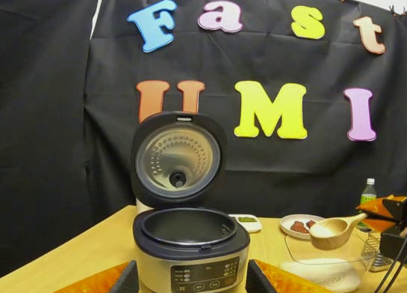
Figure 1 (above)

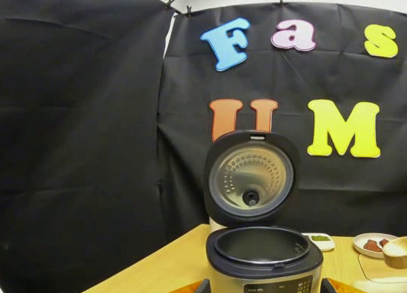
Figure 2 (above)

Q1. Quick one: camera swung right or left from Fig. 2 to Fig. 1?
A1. Right

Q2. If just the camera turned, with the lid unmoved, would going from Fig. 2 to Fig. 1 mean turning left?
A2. No

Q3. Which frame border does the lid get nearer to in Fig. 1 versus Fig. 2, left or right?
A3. Left

